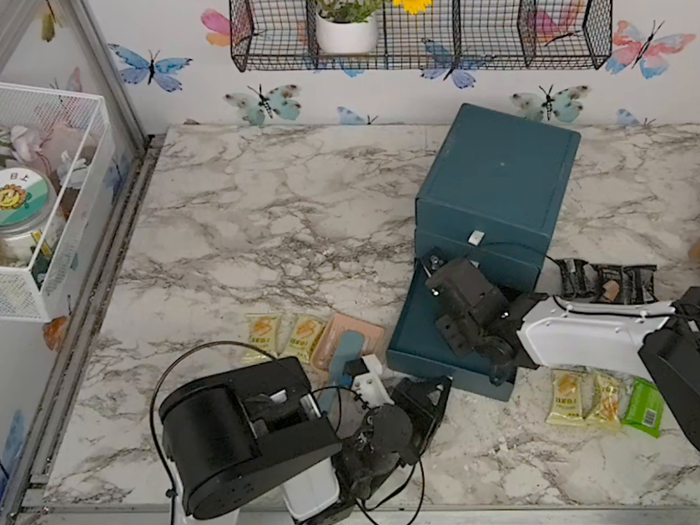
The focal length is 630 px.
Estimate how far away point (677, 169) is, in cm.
117.9
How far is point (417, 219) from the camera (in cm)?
89.0
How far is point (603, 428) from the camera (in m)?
0.871
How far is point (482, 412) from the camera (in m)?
0.894
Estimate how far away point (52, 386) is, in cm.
96.7
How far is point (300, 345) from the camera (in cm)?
93.7
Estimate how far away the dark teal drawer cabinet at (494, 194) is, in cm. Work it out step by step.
True span ~ 19.3 cm
Edges: (427, 172), (562, 216)
Span in the image = sqrt((562 - 427)**2 + (216 - 172)**2) = 142 px
Depth = focal length * true span / span in the image = 630 * 19.3 / 142 = 85.6 cm
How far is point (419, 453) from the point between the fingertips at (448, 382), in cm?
10.7
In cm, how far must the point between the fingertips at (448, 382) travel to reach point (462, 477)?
12.3
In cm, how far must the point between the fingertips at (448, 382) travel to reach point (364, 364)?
12.5
